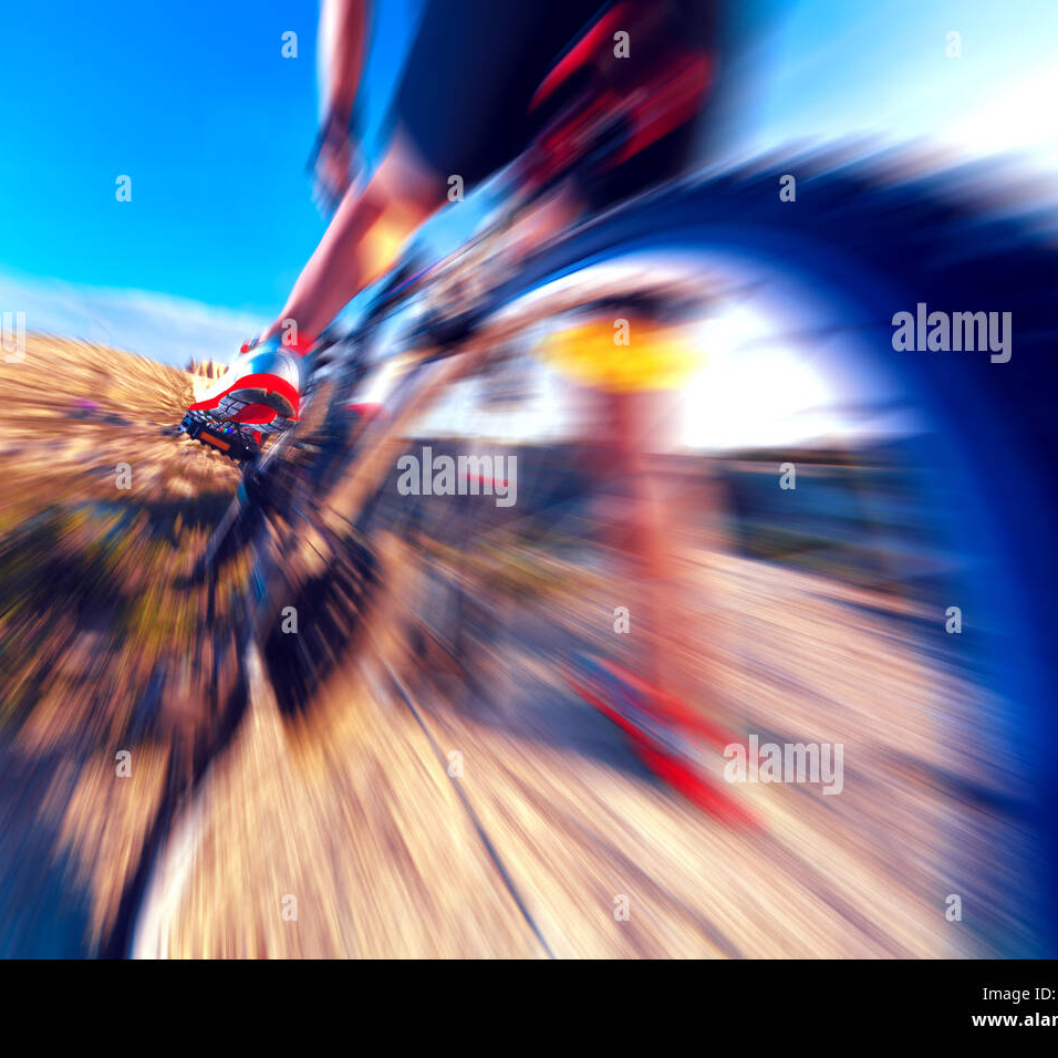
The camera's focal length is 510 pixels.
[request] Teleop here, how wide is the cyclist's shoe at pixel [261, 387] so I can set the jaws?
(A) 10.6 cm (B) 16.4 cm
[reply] (A) 10.6 cm
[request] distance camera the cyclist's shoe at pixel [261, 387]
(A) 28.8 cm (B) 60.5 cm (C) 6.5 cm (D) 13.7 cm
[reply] (B) 60.5 cm
